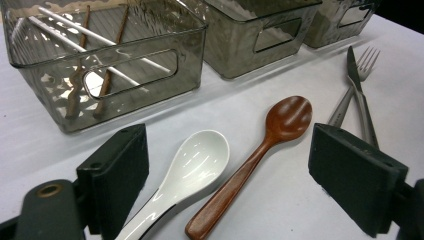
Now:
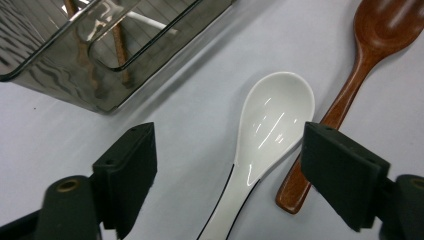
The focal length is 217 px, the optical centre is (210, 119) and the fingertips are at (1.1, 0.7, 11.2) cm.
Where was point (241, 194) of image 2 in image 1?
[157, 212]
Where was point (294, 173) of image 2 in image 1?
[207, 207]
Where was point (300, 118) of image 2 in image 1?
[219, 160]
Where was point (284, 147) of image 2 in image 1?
[204, 182]
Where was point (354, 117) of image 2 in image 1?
[260, 178]
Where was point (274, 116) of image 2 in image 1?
[201, 156]
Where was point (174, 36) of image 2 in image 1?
[145, 94]
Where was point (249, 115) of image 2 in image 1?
[183, 153]
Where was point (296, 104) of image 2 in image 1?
[218, 151]
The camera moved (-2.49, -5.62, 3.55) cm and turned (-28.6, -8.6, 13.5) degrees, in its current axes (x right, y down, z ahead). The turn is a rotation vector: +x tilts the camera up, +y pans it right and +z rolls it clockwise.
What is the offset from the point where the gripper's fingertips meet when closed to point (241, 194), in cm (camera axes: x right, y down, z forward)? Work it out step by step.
Same point in image 1: (157, 212)
Lens distortion: small
With the camera's turn undone = (157, 212) rotated by (28.6, 8.6, -13.5) degrees = (202, 104)
Shift in y = 104 - 194 = -90 px
Pixels from centre = 104 - 119 = -15 px
Depth = (focal length * move down - pixels from centre * move ahead) / shift = (217 * (-5.62) - (-15) * 3.55) / (-90) = (-1219.54 - (-53.25)) / (-90) = -1166.29 / (-90) = 13.0 cm
Right of the camera = (x - centre x) * depth / focal length = (241 - 210) * 13.0 / 217 = 1.9 cm
Down from the camera = (y - centre y) * depth / focal length = (194 - 119) * 13.0 / 217 = 4.5 cm
From the fingertips = (right, down, depth) - fingertips = (1.9, 4.5, 13.0) - (1.1, 0.7, 11.2) = (0.8, 3.8, 1.8) cm
Between the fingers? no
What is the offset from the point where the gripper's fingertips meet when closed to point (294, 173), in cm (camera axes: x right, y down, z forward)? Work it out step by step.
Same point in image 1: (207, 207)
Lens distortion: small
With the camera's turn undone = (207, 207) rotated by (28.6, 8.6, -13.5) degrees = (246, 90)
Shift in y = 90 - 173 = -83 px
Pixels from centre = 90 - 119 = -29 px
Depth = (focal length * move down - pixels from centre * move ahead) / shift = (217 * (-5.62) - (-29) * 3.55) / (-83) = (-1219.54 - (-102.95)) / (-83) = -1116.59 / (-83) = 13.5 cm
Right of the camera = (x - centre x) * depth / focal length = (294 - 210) * 13.5 / 217 = 5.2 cm
Down from the camera = (y - centre y) * depth / focal length = (173 - 119) * 13.5 / 217 = 3.4 cm
From the fingertips = (right, down, depth) - fingertips = (5.2, 3.4, 13.5) - (1.1, 0.7, 11.2) = (4.1, 2.7, 2.3) cm
Between the fingers? no
